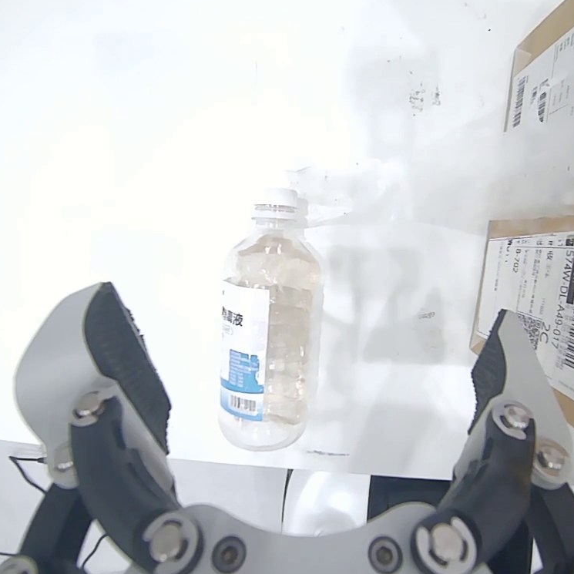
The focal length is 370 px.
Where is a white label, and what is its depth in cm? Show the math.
Position in the image: (244, 307)
Edge pixels: (243, 417), (246, 287)
Apparent size = √((246 - 243)² + (417 - 287)²) = 130 px
Real size ≈ 8.9 cm
Distance = focal length × real size / apparent size = 370 × 8.9 / 130 = 25.3 cm
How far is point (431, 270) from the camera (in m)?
0.30
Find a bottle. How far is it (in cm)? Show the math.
Position in the image: (272, 287)
Edge pixels: (267, 449), (274, 188)
Apparent size = √((274 - 267)² + (449 - 188)²) = 261 px
Real size ≈ 18.1 cm
Distance = focal length × real size / apparent size = 370 × 18.1 / 261 = 25.7 cm
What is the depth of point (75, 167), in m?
0.29
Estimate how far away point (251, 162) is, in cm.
28.4
